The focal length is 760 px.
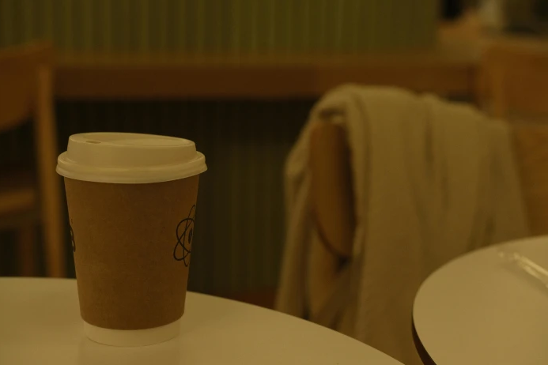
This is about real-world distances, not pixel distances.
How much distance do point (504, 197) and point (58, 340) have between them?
1.03m

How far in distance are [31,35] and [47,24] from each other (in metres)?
0.06

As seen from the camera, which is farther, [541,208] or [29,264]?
[29,264]

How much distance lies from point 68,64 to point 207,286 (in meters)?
0.99

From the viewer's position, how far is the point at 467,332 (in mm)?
573

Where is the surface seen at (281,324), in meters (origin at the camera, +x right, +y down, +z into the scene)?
(0.01, 0.11, 0.57)

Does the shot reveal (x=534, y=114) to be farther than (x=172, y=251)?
Yes

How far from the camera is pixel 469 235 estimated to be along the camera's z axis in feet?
4.34

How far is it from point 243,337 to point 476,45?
2.86 metres

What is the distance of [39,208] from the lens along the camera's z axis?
1992 millimetres

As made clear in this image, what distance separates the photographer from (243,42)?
256 centimetres

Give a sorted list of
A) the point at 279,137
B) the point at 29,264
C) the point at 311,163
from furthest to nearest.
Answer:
1. the point at 279,137
2. the point at 29,264
3. the point at 311,163

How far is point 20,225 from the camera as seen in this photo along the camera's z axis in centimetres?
195

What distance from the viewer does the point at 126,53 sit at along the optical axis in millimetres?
2479

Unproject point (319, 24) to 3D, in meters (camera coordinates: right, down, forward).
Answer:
(0.16, -0.54, 2.60)

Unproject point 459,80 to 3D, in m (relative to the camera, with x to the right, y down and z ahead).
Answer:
(0.59, -0.33, 2.41)

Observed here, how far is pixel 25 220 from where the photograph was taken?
196 centimetres

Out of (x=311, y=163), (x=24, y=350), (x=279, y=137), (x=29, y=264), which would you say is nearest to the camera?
(x=24, y=350)

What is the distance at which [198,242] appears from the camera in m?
2.68

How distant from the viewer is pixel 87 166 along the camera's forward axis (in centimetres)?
51

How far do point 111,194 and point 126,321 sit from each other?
89mm

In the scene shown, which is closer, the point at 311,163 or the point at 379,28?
the point at 311,163

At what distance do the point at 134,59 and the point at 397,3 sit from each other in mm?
968
